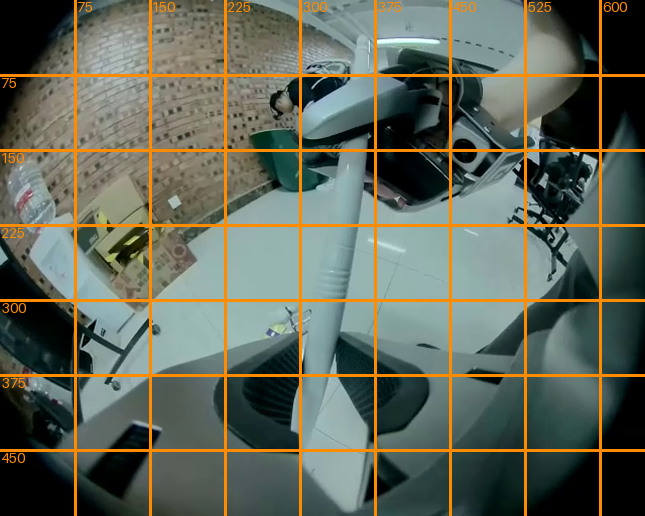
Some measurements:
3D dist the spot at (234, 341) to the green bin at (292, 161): 1.5 meters
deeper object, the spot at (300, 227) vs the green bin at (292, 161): the green bin at (292, 161)
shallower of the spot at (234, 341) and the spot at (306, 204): the spot at (234, 341)
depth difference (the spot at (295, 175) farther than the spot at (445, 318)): 1.0 meters
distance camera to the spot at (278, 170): 1.4 meters
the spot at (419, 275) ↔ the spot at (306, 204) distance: 1.1 meters
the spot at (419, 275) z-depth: 0.7 meters
